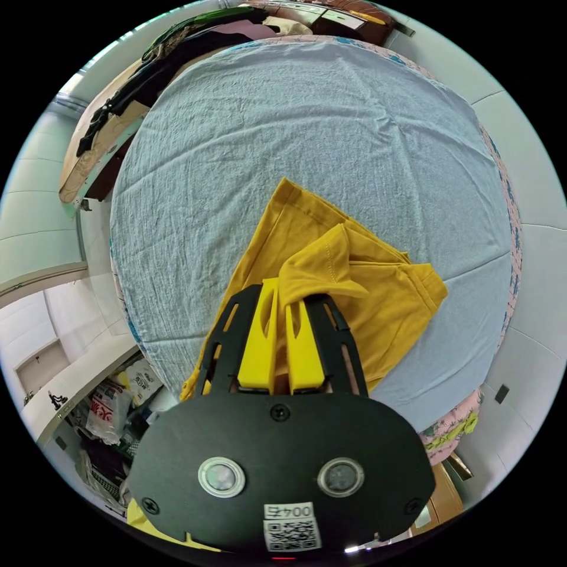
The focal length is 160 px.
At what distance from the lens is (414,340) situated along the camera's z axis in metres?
0.211

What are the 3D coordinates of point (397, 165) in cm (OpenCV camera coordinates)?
(18.2, -19.6, 18.0)

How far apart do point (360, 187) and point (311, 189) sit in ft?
0.239

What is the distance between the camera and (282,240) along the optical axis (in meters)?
0.196

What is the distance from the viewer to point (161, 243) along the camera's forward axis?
0.684 ft

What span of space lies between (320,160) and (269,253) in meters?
0.152

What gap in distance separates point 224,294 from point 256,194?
0.476 feet

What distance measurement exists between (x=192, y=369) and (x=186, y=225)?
0.808 feet

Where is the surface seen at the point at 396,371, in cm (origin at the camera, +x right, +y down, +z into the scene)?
(23.1, 17.0, 26.2)

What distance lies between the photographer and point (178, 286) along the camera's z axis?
0.223 metres

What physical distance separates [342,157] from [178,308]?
1.096 feet

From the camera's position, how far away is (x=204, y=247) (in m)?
0.210

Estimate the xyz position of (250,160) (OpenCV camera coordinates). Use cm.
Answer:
(-4.6, -17.5, 18.5)

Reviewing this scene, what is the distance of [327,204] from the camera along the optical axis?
0.194m

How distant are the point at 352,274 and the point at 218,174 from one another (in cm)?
22.8

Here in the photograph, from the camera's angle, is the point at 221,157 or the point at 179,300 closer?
the point at 221,157

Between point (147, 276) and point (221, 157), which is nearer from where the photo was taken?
point (221, 157)

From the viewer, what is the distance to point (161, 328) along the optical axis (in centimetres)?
23.8

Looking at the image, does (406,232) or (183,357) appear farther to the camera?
(183,357)

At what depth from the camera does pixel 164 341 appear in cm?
24.2

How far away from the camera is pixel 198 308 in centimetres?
22.9
